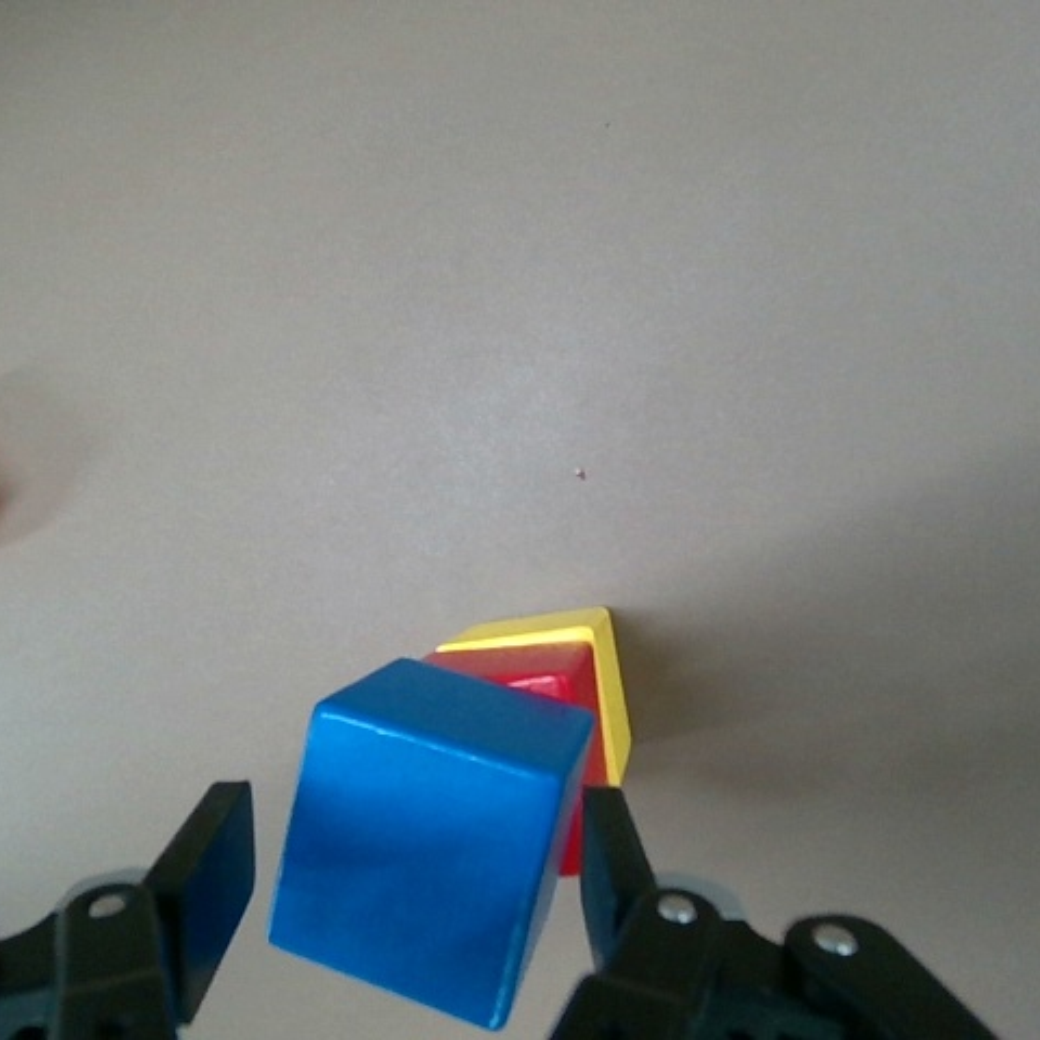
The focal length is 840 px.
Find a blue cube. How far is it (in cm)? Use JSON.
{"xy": [430, 863], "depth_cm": 14.9}
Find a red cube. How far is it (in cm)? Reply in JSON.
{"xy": [531, 685], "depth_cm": 19.5}
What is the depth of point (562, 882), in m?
0.296
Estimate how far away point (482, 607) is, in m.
0.302
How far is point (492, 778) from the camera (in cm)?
14.6
